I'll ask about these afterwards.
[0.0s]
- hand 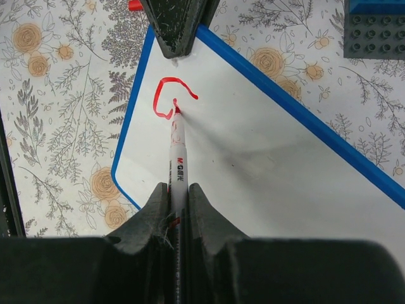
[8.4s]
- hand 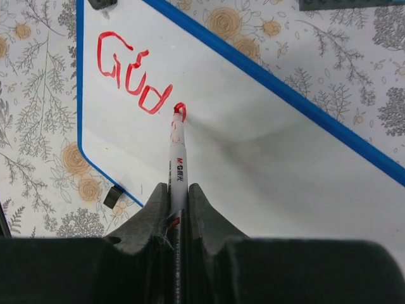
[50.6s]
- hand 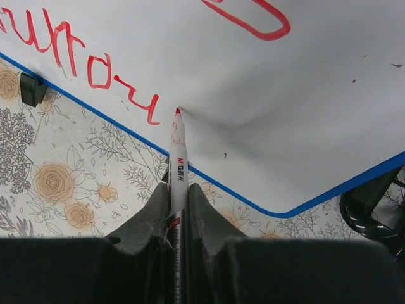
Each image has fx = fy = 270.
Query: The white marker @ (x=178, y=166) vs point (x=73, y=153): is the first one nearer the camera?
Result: Yes.
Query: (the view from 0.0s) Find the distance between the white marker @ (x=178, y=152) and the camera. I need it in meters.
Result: ~0.143 metres.
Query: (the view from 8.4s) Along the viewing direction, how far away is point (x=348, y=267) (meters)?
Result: ~0.032 metres.
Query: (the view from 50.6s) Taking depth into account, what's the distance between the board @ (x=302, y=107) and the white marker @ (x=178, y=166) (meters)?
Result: ~0.072 metres.
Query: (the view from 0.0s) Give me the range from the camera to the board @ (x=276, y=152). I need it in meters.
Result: ~0.156 metres.
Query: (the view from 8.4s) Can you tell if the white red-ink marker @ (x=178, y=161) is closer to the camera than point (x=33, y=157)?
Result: Yes.
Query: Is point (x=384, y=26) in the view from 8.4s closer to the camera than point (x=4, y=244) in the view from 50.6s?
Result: No.
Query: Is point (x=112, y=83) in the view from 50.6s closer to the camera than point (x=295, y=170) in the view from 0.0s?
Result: No.
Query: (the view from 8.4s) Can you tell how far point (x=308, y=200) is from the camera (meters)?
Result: ~0.174 metres.
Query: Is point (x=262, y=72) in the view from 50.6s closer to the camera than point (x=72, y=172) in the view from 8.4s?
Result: Yes.
